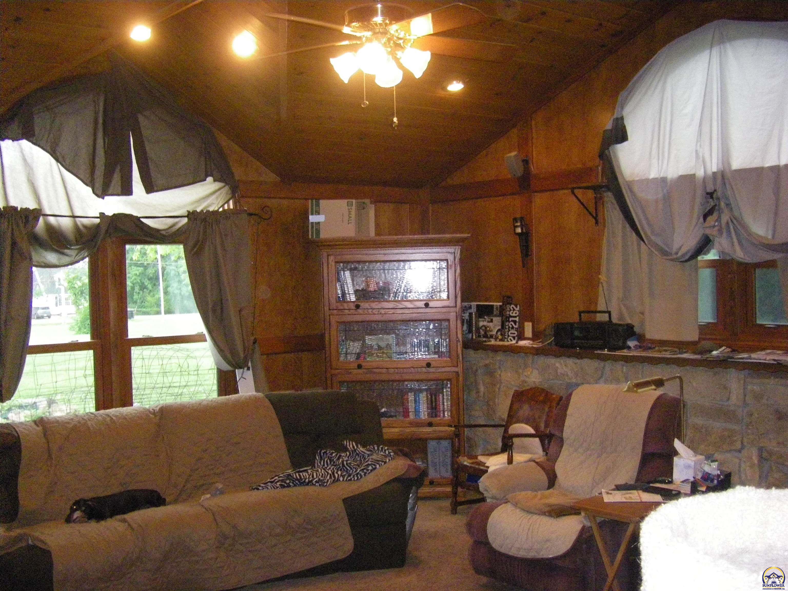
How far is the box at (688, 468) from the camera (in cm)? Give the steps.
Edge pixels: (673, 462), (704, 462)
True size ≈ 15.0 cm
Size in the image = 704 - 673 = 31 px
Focal length ≈ 860 px
Depth = focal length × true size / size in the image = 860 × 15.0 / 31 = 416.1 cm
